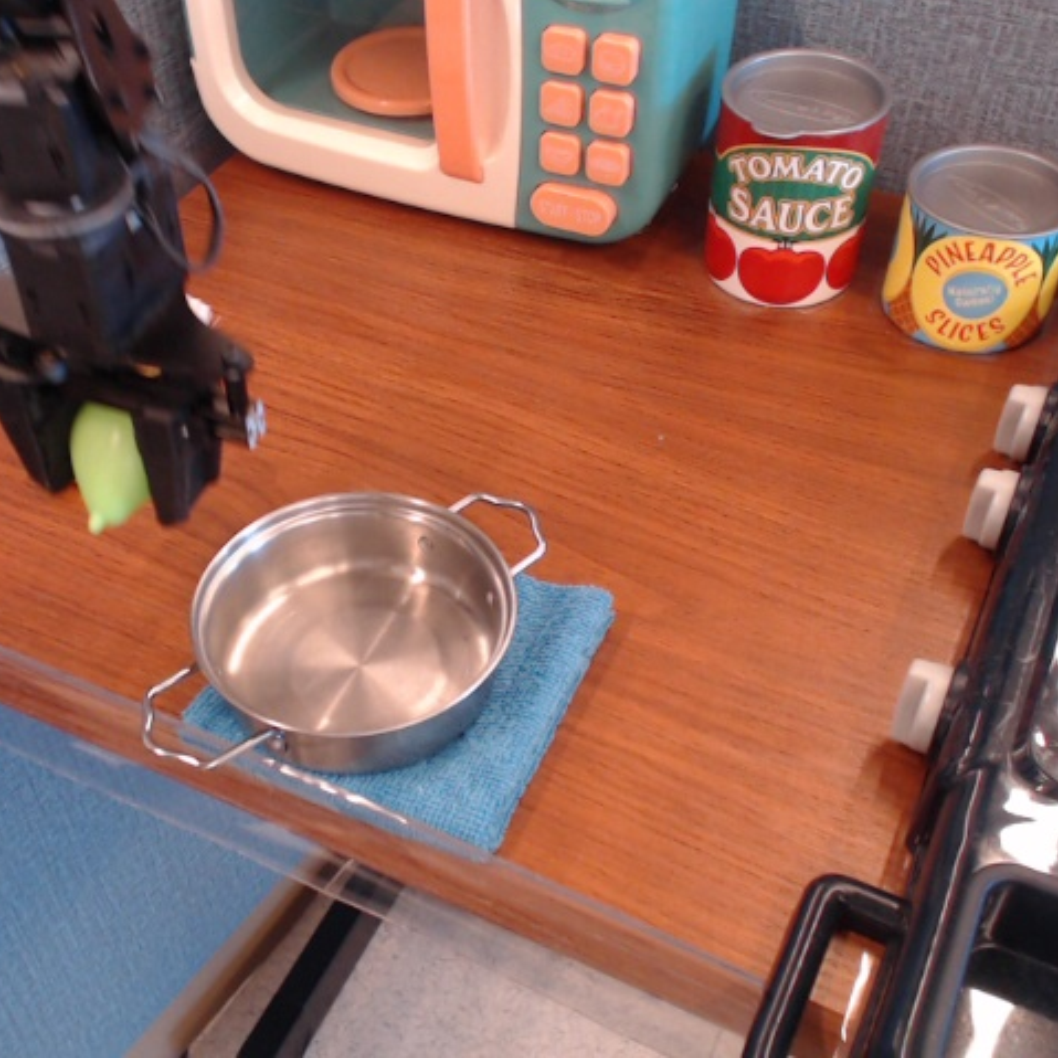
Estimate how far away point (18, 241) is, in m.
0.35
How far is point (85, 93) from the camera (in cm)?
33.8
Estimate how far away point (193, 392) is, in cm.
38.9
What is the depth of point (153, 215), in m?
0.38
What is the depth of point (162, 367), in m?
0.38
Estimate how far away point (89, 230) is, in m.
0.35
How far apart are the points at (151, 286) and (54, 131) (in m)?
0.06
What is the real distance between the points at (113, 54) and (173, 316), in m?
0.08
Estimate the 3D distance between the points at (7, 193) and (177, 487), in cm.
9.9
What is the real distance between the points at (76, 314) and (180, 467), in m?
0.05
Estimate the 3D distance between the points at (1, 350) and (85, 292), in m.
0.05
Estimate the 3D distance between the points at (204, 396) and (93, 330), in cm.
3.7
